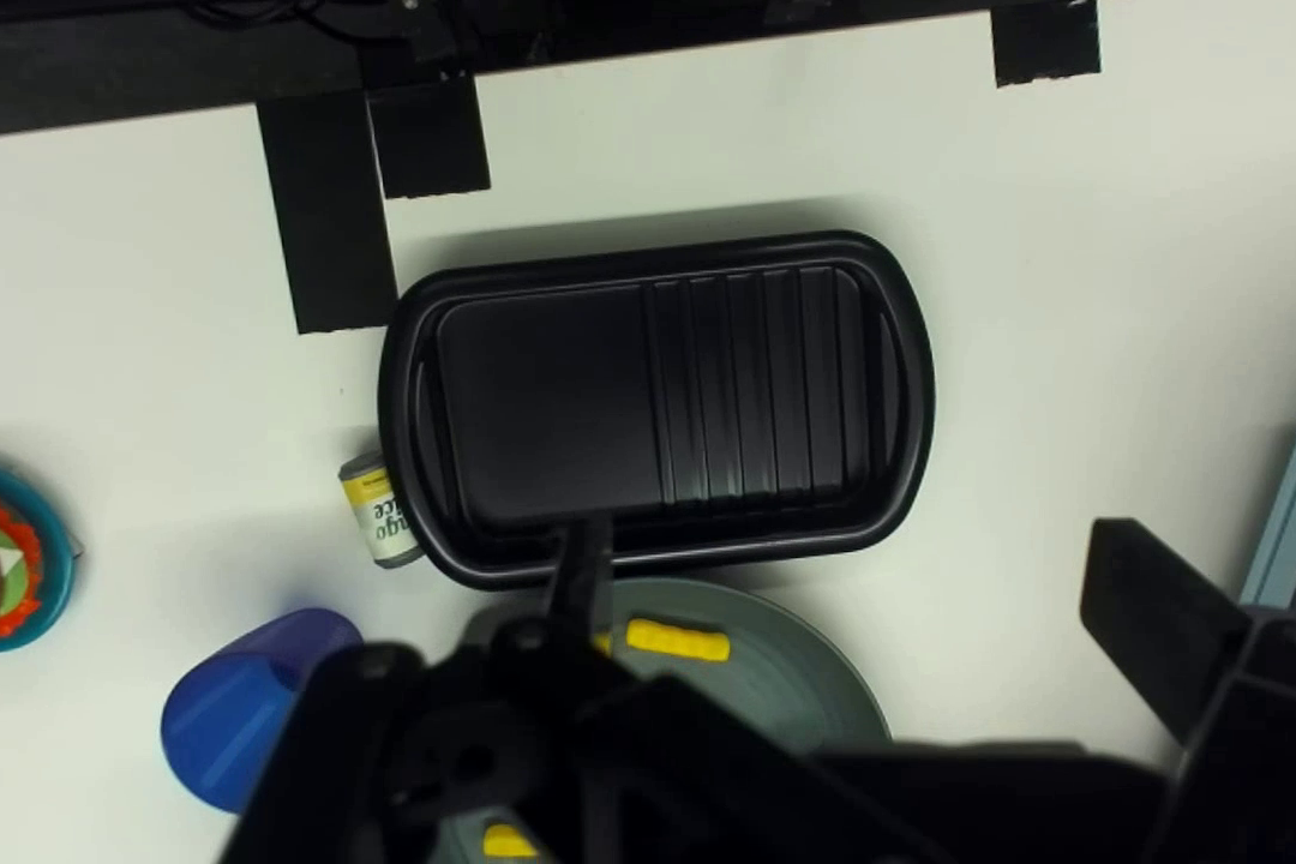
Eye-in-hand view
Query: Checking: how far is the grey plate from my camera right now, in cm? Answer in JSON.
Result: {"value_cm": 47.1}
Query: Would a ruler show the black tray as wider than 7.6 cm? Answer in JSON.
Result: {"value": true}
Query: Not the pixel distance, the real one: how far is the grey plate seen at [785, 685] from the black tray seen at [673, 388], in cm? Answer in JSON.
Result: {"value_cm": 17.1}
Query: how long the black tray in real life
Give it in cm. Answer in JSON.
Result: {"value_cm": 26.1}
